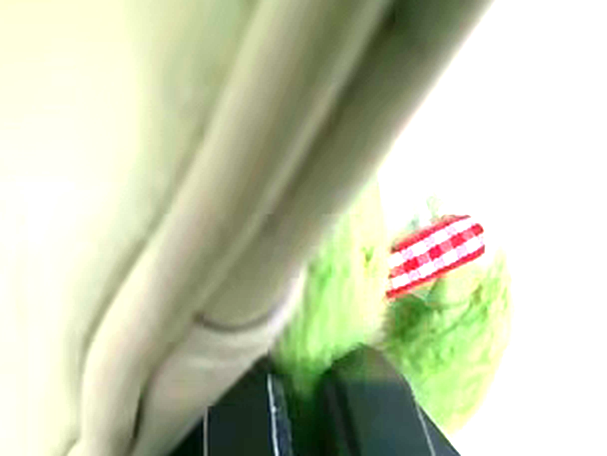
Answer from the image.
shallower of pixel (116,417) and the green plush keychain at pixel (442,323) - pixel (116,417)
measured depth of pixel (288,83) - 8.7cm
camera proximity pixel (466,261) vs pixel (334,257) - pixel (334,257)
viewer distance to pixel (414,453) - 6.7cm
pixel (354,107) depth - 9.2cm
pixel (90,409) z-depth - 6.5cm
